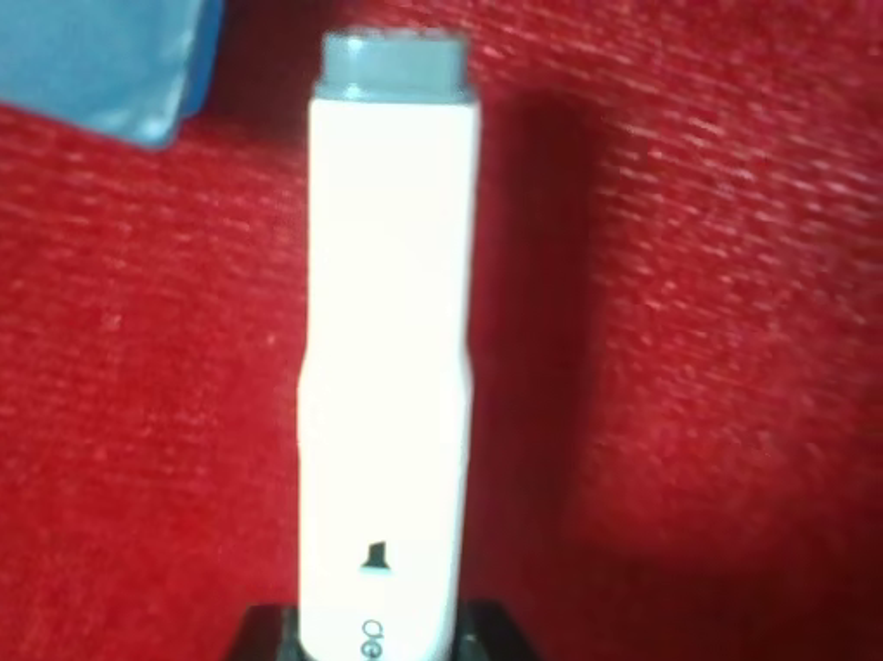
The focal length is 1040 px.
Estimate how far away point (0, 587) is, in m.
0.155
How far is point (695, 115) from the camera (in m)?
0.122
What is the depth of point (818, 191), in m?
0.124
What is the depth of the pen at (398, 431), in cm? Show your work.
Actual span ~ 1.6 cm
Edge pixels: (299, 429), (470, 433)
Apparent span = sqrt((470 - 299)**2 + (433 - 429)**2) = 171 px
Depth = focal length * actual span / apparent span = 1040 * 1.6 / 171 = 9.7 cm
